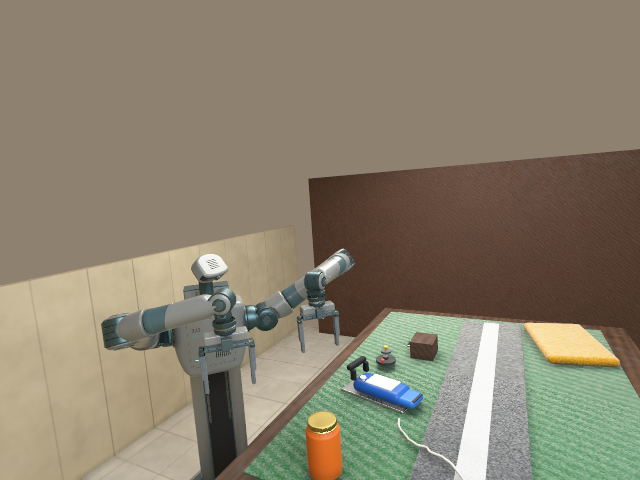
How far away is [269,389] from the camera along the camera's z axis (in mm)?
3274

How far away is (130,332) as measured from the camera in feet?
3.55

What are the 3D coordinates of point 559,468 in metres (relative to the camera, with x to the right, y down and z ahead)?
(0.742, 0.708, 1.155)

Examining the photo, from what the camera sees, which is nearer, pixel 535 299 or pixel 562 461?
pixel 562 461

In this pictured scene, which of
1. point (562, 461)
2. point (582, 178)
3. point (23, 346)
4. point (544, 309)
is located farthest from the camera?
point (544, 309)

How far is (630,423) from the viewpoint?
4.392 feet

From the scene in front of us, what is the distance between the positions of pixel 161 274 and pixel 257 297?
1.26 metres

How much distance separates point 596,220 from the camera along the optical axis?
3107 millimetres

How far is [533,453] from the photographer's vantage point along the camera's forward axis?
1.23 meters

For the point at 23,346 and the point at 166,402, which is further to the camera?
the point at 166,402

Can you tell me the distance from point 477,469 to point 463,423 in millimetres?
236

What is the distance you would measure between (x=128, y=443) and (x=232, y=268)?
5.245ft

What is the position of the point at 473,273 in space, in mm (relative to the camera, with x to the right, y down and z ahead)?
(1488, 325, 3612)

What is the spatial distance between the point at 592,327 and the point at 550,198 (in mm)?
1399

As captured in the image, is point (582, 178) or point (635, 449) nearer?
point (635, 449)

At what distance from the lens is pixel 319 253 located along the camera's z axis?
4.36 metres

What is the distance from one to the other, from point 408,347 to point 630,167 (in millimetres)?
2450

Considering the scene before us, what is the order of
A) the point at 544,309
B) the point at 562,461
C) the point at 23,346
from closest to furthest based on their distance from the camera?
the point at 562,461
the point at 23,346
the point at 544,309

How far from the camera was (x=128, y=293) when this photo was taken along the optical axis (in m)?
2.63

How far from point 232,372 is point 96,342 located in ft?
3.96

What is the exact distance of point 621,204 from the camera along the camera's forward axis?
3.02 m

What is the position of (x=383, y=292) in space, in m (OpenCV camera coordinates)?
(0.693, 0.573, 4.065)

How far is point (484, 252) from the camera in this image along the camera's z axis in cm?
353.9
